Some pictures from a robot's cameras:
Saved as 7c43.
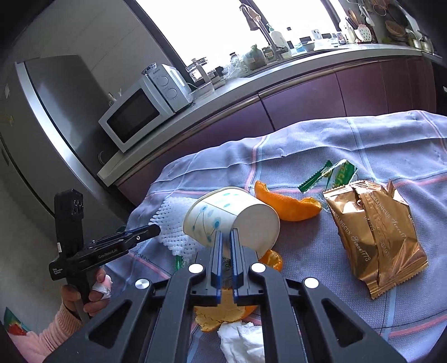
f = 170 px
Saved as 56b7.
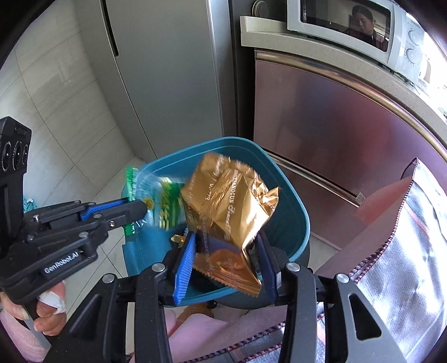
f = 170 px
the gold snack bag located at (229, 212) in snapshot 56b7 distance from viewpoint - 4.3 inches
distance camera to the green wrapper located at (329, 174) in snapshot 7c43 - 6.1 inches
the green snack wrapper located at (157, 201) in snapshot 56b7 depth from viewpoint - 5.8 inches
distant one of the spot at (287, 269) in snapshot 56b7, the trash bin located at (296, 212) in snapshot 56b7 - the trash bin located at (296, 212) in snapshot 56b7
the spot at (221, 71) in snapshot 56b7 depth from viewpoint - 12.7 inches
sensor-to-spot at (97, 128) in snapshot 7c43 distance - 28.0 inches
